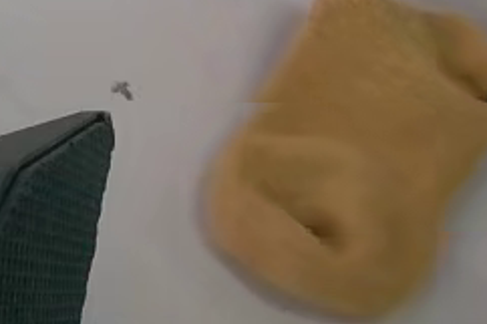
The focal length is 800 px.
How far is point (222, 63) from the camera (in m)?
0.294
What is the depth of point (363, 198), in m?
0.258
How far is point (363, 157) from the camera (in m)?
0.269
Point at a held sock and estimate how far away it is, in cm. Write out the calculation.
Position in the image: (357, 139)
Edges: (253, 96), (456, 200)
Apparent span = √((456 - 253)² + (200 - 96)²) = 228 px
True span ≈ 8.1 cm
Distance from the camera = focal length · true span / apparent span = 800 · 8.1 / 228 = 28.4 cm
